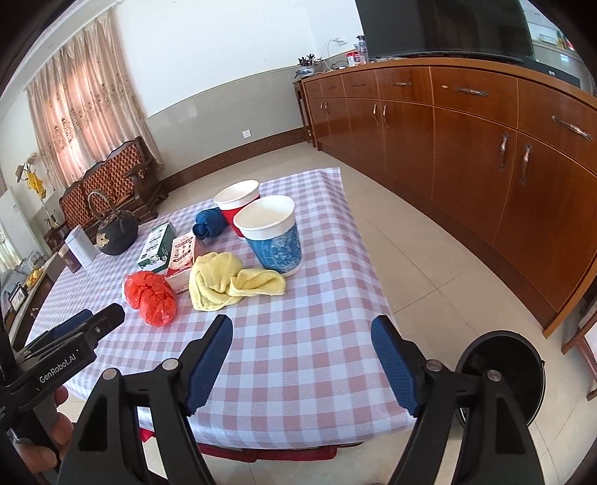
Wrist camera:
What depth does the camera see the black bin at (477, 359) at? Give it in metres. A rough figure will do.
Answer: Relative to the camera, the black bin at (477, 359) sits at a depth of 0.38 metres.
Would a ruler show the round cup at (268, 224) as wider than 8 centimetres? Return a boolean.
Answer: false
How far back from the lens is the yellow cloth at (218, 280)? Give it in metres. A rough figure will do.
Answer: The yellow cloth at (218, 280) lies at roughly 0.25 metres from the camera.
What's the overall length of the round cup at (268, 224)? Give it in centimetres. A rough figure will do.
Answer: Lengthwise, the round cup at (268, 224) comes in at around 10 centimetres.
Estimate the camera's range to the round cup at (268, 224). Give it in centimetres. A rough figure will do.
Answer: In this image, the depth of the round cup at (268, 224) is roughly 24 centimetres.
